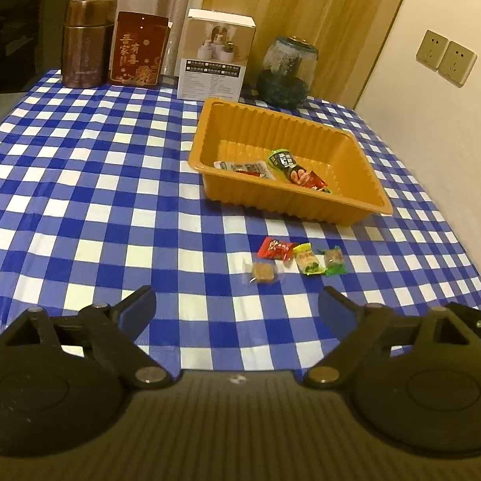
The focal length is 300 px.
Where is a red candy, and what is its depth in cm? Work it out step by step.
Position in the image: (272, 249)
Opposite edges: (261, 246), (292, 255)
Apparent size = √((292 - 261)² + (255 - 246)²) = 32 px
Physical size ≈ 3.7 cm
Depth = focal length · physical size / apparent size = 300 · 3.7 / 32 = 34.7 cm
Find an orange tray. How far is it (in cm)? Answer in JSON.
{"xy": [233, 133], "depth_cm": 48.6}
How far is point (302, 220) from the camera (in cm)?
39.7
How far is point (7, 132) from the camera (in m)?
0.365
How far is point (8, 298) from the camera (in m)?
0.210
